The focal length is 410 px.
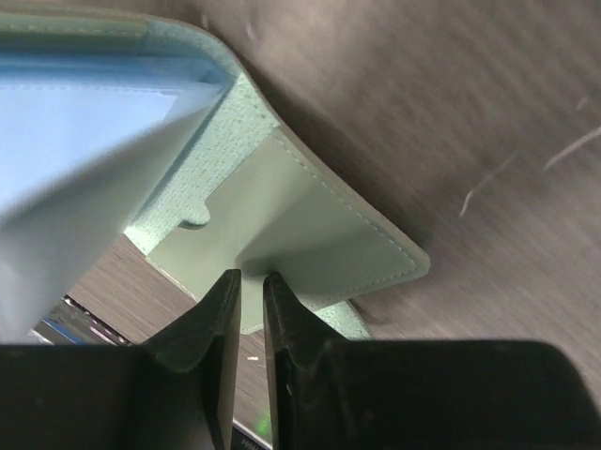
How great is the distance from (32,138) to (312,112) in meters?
0.067

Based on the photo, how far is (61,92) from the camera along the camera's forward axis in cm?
8.2

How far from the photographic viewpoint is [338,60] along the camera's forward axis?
0.091m

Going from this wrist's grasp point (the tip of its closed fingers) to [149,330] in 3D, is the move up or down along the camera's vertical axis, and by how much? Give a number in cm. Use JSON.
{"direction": "down", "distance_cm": 4.4}

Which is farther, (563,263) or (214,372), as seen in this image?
(563,263)

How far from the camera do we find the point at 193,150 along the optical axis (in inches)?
4.56

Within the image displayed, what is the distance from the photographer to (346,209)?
111 mm

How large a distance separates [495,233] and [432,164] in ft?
0.083

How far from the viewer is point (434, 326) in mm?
140

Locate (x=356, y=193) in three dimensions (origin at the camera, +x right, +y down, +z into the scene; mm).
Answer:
(15, -8, 112)

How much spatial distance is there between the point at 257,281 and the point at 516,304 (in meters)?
0.079

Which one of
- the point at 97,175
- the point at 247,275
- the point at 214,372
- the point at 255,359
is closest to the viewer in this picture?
the point at 214,372

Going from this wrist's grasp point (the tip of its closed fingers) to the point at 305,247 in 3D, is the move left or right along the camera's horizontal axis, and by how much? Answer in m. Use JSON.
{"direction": "right", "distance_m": 0.020}

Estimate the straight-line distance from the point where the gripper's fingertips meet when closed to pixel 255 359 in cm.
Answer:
7.8

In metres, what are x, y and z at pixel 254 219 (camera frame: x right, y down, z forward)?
(-0.015, -0.002, 0.124)

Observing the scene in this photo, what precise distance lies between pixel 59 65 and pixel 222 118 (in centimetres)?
4.0

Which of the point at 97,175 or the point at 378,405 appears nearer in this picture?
the point at 378,405

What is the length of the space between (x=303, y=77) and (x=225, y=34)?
2.1cm

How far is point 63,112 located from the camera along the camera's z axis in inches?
3.40

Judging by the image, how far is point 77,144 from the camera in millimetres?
96

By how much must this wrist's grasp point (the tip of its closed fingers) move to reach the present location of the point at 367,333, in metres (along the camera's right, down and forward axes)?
(0.043, 0.020, 0.004)

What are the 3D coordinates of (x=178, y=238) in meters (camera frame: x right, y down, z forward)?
(-0.044, 0.005, 0.142)

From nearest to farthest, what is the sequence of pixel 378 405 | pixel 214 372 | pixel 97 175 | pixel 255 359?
1. pixel 378 405
2. pixel 214 372
3. pixel 97 175
4. pixel 255 359

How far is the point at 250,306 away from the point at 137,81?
0.309 ft

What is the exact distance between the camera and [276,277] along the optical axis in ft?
0.433

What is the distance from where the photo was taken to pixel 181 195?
0.128 m

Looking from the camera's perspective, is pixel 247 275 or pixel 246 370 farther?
pixel 246 370
